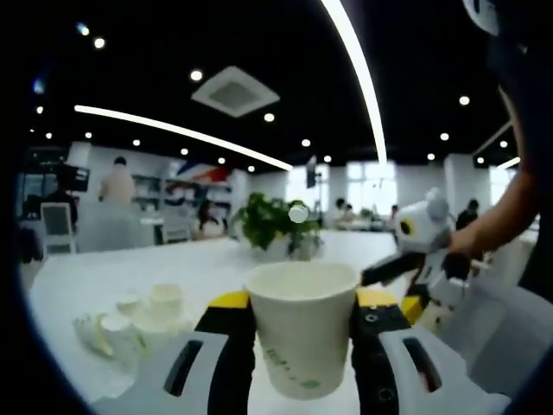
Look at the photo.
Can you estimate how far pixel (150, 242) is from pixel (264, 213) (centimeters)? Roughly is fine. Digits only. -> 239
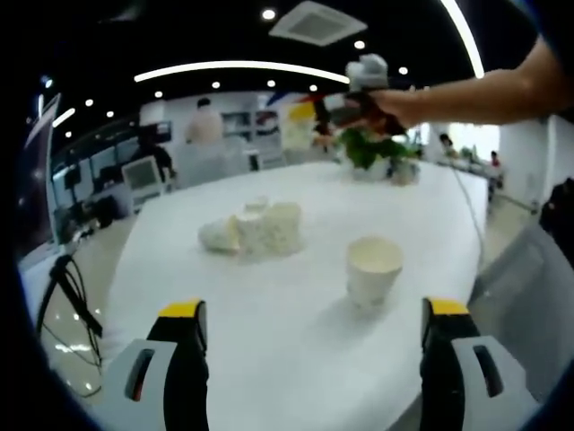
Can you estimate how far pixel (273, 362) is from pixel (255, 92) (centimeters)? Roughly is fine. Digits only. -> 584
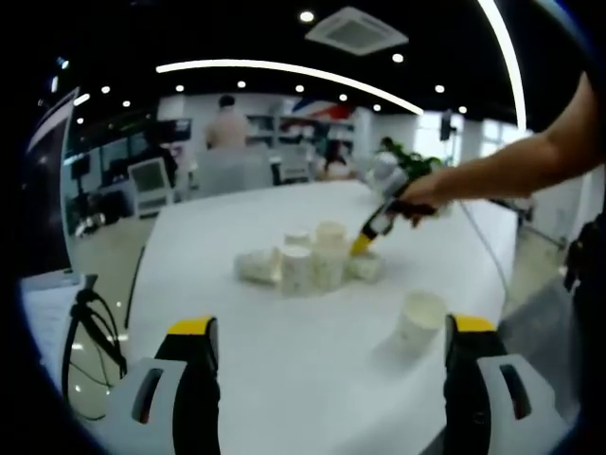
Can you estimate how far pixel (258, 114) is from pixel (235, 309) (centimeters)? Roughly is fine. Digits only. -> 533
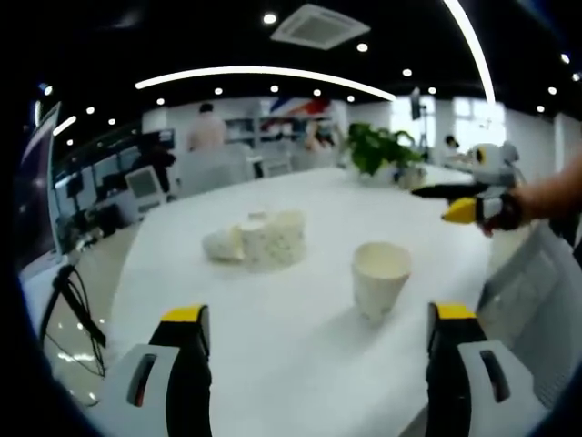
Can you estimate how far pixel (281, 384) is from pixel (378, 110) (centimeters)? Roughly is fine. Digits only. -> 677
